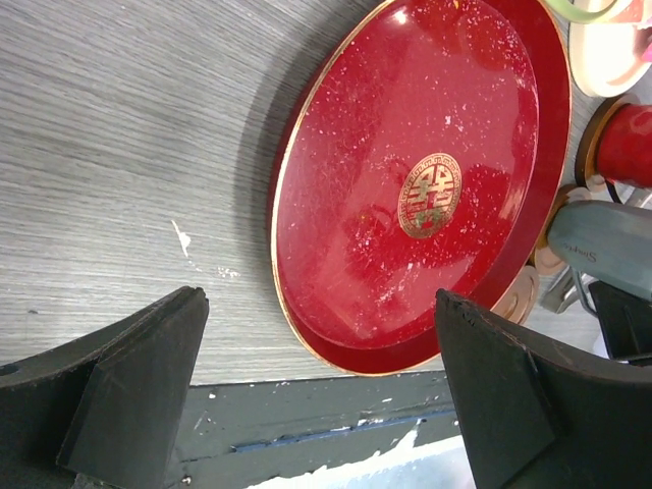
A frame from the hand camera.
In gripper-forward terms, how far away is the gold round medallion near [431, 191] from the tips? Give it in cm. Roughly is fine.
about 15 centimetres
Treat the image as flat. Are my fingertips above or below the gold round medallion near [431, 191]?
below
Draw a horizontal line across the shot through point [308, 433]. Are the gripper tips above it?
yes
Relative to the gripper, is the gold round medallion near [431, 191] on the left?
no
